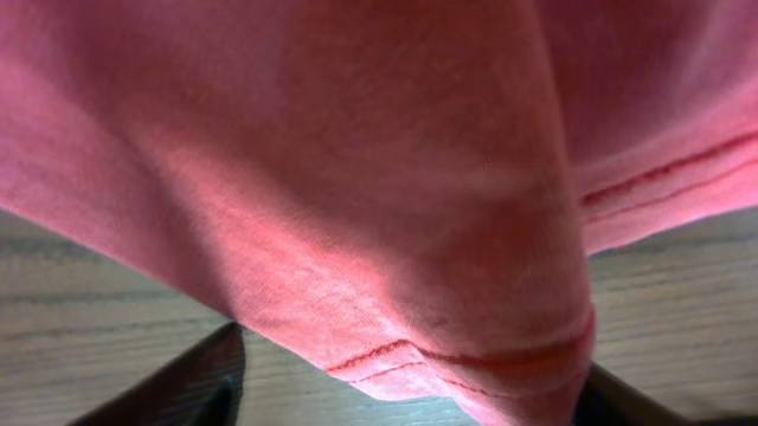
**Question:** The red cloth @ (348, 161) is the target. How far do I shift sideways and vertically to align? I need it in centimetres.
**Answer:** 0 to the left, 5 up

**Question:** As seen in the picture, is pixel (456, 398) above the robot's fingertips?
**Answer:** no

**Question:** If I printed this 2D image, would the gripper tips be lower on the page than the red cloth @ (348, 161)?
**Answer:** yes

